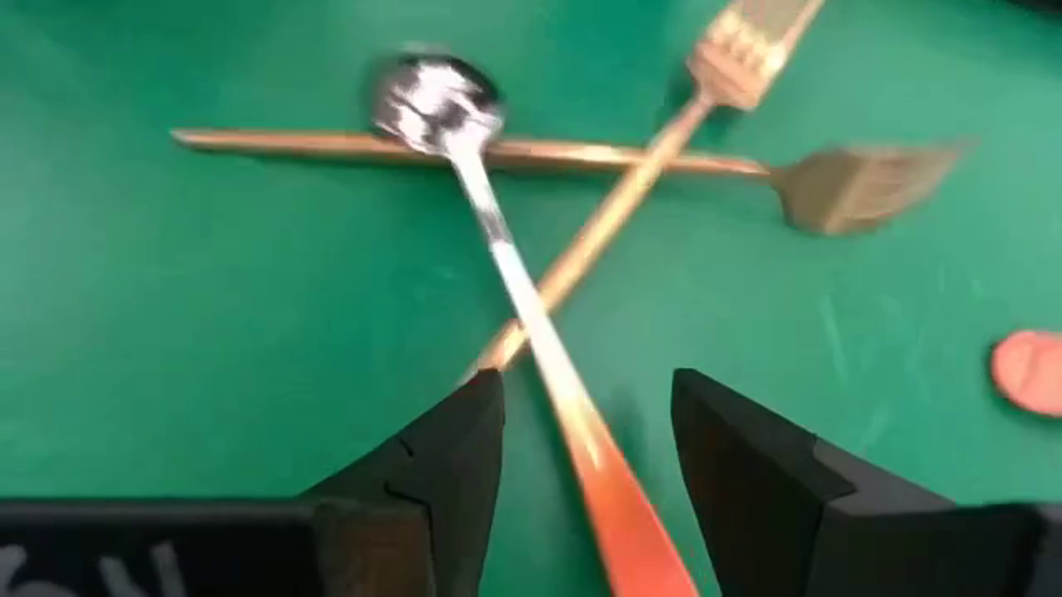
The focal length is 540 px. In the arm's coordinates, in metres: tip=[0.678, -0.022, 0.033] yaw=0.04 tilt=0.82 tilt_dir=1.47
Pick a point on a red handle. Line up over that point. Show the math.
Red handle: pixel (624, 513)
Where the gripper would land: (591, 391)
Offset right in the image ~ 0.006 m
Offset up in the image ~ -0.023 m
Image right, in the arm's axes = (cos(yaw), sin(yaw)) = (cos(0.04), sin(0.04)) = (0.999, 0.040)
Image up, in the arm's axes = (-sin(yaw), cos(yaw)) = (-0.040, 0.999)
Move = offset right * image right + offset up * image up = 0.006 * (0.999, 0.040) + (-0.023) * (-0.040, 0.999) = (0.007, -0.023) m
Target = tip + move = (0.678, -0.022) + (0.007, -0.023) = (0.685, -0.045) m
Distance to move = sqrt(0.007**2 + (-0.023)**2) = 0.024 m
Already lined up (within 0.02 m)? 0.024 >= 0.02, so no
